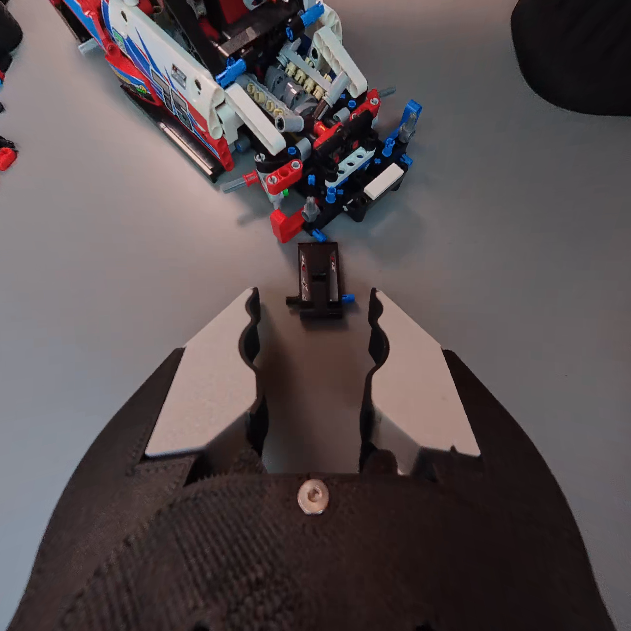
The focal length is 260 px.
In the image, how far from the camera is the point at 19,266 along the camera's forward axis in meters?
0.159

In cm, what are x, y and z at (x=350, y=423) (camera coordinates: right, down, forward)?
(1.9, 5.8, 14.2)

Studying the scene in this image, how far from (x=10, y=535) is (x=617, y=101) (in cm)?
44.1

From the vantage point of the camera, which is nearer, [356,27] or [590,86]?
[590,86]

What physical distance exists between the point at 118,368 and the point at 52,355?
0.038 meters

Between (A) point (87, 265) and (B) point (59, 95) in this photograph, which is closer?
(A) point (87, 265)

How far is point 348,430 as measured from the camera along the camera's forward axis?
0.465 ft

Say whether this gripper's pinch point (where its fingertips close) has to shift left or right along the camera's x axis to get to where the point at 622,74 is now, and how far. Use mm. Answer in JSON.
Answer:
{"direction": "right", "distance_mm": 205}

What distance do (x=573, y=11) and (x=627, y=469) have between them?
0.299 metres

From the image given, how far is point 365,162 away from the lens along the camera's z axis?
0.499ft

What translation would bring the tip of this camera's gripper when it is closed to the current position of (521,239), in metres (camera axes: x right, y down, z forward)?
(0.131, -0.034, 0.016)

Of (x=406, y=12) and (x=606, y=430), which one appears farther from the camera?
(x=406, y=12)

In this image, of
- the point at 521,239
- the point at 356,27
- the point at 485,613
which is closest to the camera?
the point at 485,613

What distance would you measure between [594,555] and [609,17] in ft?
1.106

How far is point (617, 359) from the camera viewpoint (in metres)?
0.152

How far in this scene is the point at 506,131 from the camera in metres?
0.188

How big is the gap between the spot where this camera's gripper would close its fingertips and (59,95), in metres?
0.233

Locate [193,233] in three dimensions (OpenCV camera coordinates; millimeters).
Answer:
(-77, -51, 166)

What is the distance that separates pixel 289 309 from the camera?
15.7cm

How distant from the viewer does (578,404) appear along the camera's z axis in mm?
146

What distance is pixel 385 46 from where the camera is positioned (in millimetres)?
204

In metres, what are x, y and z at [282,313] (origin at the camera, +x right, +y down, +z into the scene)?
(-0.019, -0.001, 0.156)

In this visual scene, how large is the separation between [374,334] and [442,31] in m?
0.264

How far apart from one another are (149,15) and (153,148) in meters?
0.065

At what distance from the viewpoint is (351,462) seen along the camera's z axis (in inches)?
5.44

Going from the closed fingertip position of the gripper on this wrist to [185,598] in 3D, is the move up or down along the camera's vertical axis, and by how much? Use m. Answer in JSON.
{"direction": "down", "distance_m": 0.056}

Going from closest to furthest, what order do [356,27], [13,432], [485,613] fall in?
1. [485,613]
2. [13,432]
3. [356,27]
